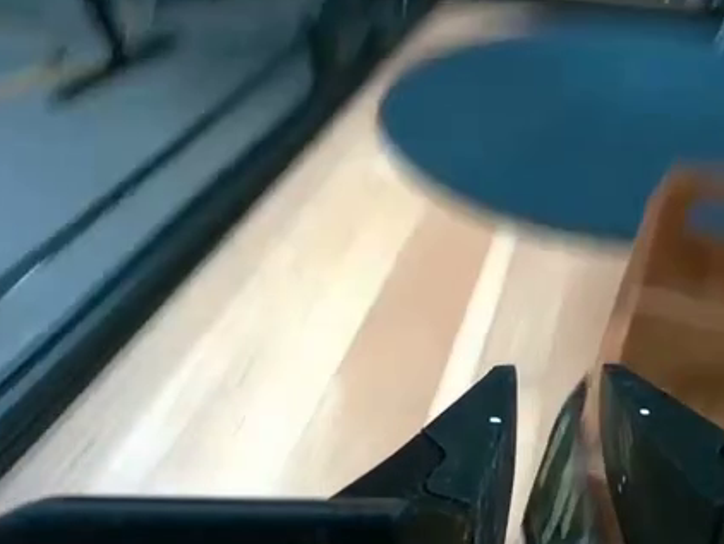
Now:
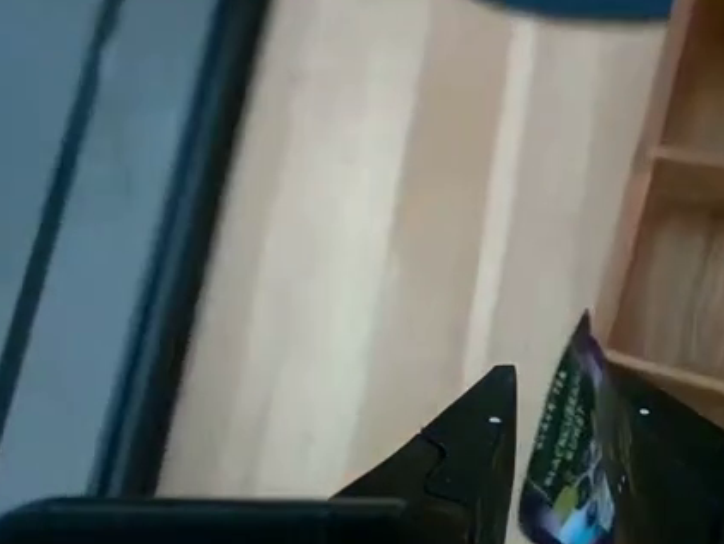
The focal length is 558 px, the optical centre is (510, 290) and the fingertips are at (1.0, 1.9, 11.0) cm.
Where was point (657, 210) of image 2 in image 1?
[633, 361]
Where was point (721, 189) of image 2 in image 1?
[689, 351]
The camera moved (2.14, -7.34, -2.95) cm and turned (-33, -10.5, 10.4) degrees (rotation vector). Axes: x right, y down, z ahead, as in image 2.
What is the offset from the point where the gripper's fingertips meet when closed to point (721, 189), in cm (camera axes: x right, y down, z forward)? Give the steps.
Match in image 1: (689, 351)
Lens distortion: small
Corrected for the turn = (689, 351) rotated by (33, 10.5, -10.4) degrees = (824, -57)
Disparity in y = -57 - 189 = -246 px
Pixels from centre = -57 - 290 = -347 px
Depth = (focal length × move down - pixels from centre × move ahead) / disparity = (558 × (-7.34) - (-347) × (-2.95)) / (-246) = (-4095.72 - 1023.65) / (-246) = -5119.37 / (-246) = 20.8 cm
Right of the camera = (x - centre x) × depth / focal length = (721 - 510) × 20.8 / 558 = 7.9 cm
Down from the camera = (y - centre y) × depth / focal length = (189 - 290) × 20.8 / 558 = -3.8 cm
Offset = (right, down, depth) - fingertips = (7.9, -3.8, 20.8) - (1.0, 1.9, 11.0) = (6.9, -5.7, 9.8) cm
Would the fingertips close on that exact spot? no
